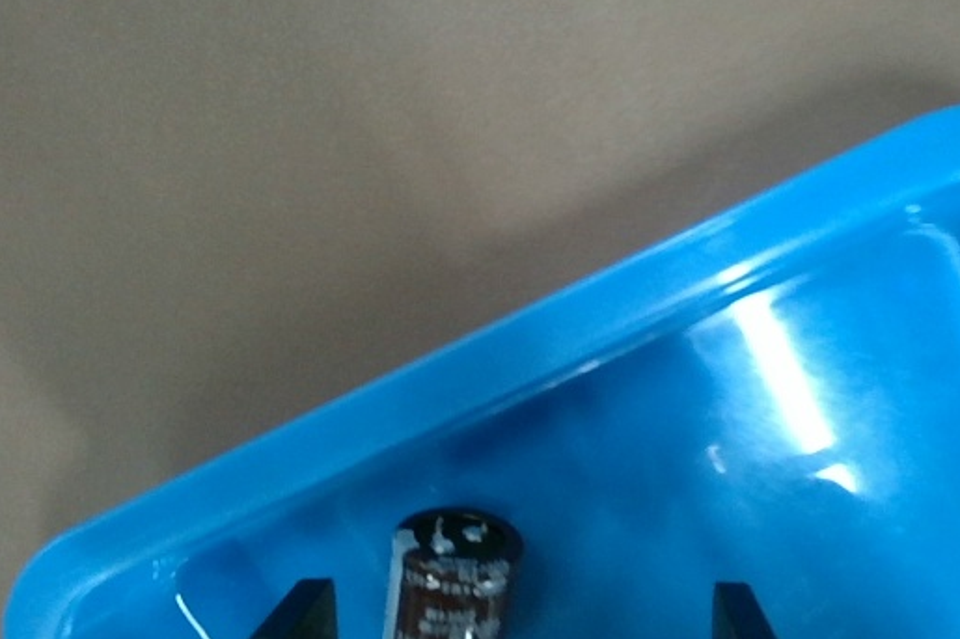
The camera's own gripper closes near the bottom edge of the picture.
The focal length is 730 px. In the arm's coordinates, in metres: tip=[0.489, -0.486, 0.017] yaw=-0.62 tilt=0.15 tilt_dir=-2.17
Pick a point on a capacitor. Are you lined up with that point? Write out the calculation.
Capacitor: at (448, 625)
Spot straight below the gripper: (528, 575)
Gap right in the picture ~ -0.017 m
Gap up in the picture ~ 0.004 m
Picture right, in the arm's axes = (cos(yaw), sin(yaw)) = (cos(-0.62), sin(-0.62)) = (0.814, -0.581)
Picture up, in the arm's axes = (-sin(yaw), cos(yaw)) = (0.581, 0.814)
Move = gap right * picture right + gap up * picture up = -0.017 * (0.814, -0.581) + 0.004 * (0.581, 0.814) = (-0.012, 0.013) m
Target = tip + move = (0.489, -0.486) + (-0.012, 0.013) = (0.477, -0.473) m
Distance to move = sqrt((-0.012)**2 + 0.013**2) = 0.018 m
Lined up (within 0.02 m)? 0.018 < 0.02, so yes
